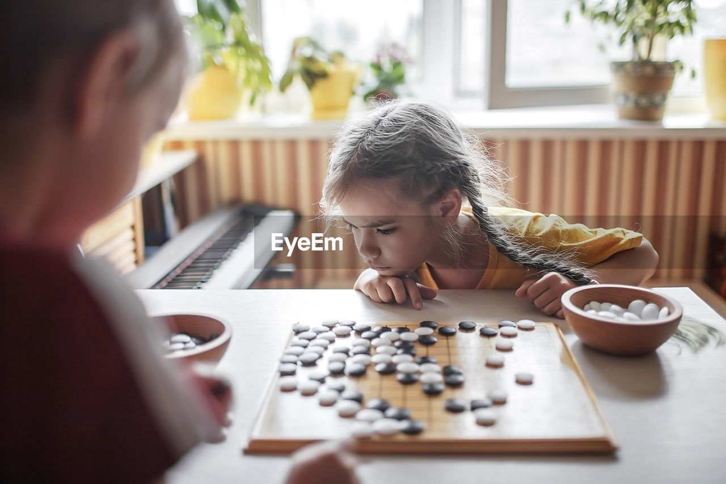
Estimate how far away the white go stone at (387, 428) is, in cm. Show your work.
Endpoints: (372, 426), (399, 426)
True span ≈ 2.7 cm
Span in pixels = 399 - 372 = 27 px
Focal length ≈ 640 px
Depth = focal length × true span / span in pixels = 640 × 2.7 / 27 = 64.0 cm
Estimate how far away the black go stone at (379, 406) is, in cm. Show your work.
Endpoints: (367, 401), (389, 407)
True span ≈ 2.4 cm
Span in pixels = √((389 - 367)² + (407 - 401)²) = 23 px
Depth = focal length × true span / span in pixels = 640 × 2.4 / 23 = 66.8 cm
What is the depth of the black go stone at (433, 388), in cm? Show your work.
Endpoints: (422, 389), (445, 388)
True span ≈ 2.5 cm
Span in pixels = √((445 - 422)² + (389 - 388)²) = 23 px
Depth = focal length × true span / span in pixels = 640 × 2.5 / 23 = 69.6 cm
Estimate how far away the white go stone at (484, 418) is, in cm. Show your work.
Endpoints: (474, 417), (497, 417)
True span ≈ 2.3 cm
Span in pixels = 497 - 474 = 23 px
Depth = focal length × true span / span in pixels = 640 × 2.3 / 23 = 64.0 cm
